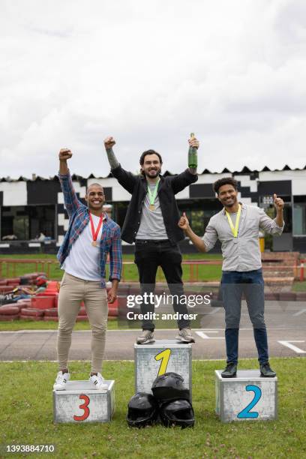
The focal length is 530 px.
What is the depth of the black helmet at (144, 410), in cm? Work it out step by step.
Opposite edges: (142, 392), (142, 427)
Actual size ≈ 32.7 cm
Apparent size = 427 − 392 = 35 px
Distance = focal length × actual size / apparent size = 530 × 32.7 / 35 = 495.2 cm
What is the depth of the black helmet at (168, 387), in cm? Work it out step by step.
Opposite edges: (151, 390), (189, 390)
Actual size ≈ 36.1 cm
Apparent size = 189 − 151 = 38 px
Distance = focal length × actual size / apparent size = 530 × 36.1 / 38 = 503.5 cm
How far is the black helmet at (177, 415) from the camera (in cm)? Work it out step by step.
Opposite edges: (159, 413), (194, 413)
Actual size ≈ 32.3 cm
Apparent size = 194 − 159 = 35 px
Distance = focal length × actual size / apparent size = 530 × 32.3 / 35 = 489.1 cm
